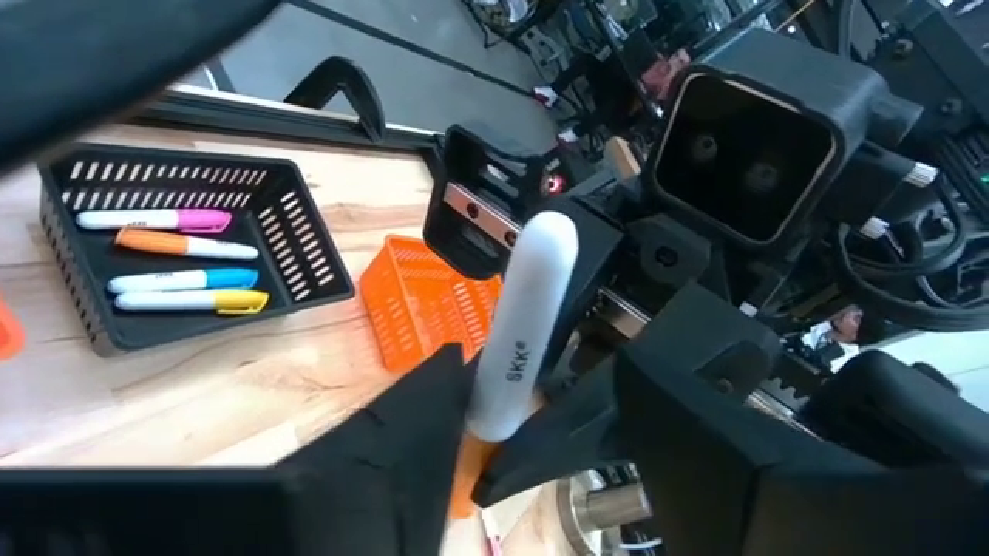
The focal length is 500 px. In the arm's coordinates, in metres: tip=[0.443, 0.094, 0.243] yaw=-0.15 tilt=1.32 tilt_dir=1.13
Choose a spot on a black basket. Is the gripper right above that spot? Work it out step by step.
Black basket: pixel (184, 254)
Where the gripper would land: below the picture
Offset right in the picture ~ -0.060 m
Offset up in the picture ~ 0.179 m
Picture right, in the arm's axes = (cos(yaw), sin(yaw)) = (cos(-0.15), sin(-0.15)) = (0.989, -0.149)
Picture up, in the arm's axes = (-sin(yaw), cos(yaw)) = (0.149, 0.989)
Move = offset right * picture right + offset up * picture up = -0.060 * (0.989, -0.149) + 0.179 * (0.149, 0.989) = (-0.033, 0.186) m
Goal = tip + move = (0.443, 0.094) + (-0.033, 0.186) = (0.410, 0.280) m
Length of the move = sqrt((-0.033)**2 + 0.186**2) = 0.189 m
Lined up (within 0.02 m)? 0.189 >= 0.02, so no
